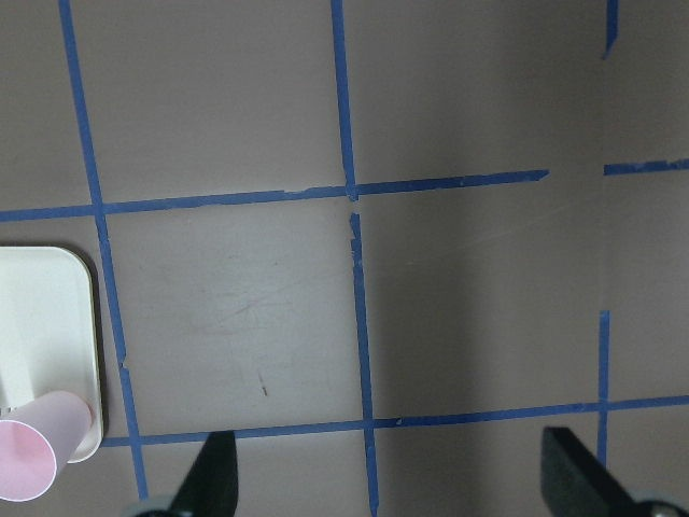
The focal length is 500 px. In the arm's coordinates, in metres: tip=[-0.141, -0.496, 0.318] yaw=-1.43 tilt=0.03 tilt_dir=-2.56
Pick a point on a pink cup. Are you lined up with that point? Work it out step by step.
Pink cup: pixel (41, 433)
Where the gripper would land: (358, 273)
Error right in the picture: about -0.273 m
Error up in the picture: about -0.120 m
Picture right, in the arm's axes = (cos(yaw), sin(yaw)) = (cos(-1.43), sin(-1.43)) = (0.140, -0.990)
Picture up, in the arm's axes = (-sin(yaw), cos(yaw)) = (0.990, 0.140)
Move = error right * picture right + error up * picture up = -0.273 * (0.140, -0.990) + (-0.120) * (0.990, 0.140) = (-0.157, 0.253) m
New position = tip + move = (-0.141, -0.496) + (-0.157, 0.253) = (-0.298, -0.243) m
Distance to move = sqrt((-0.157)^2 + 0.253^2) = 0.298 m
Lined up (within 0.02 m)? 0.298 >= 0.02, so no
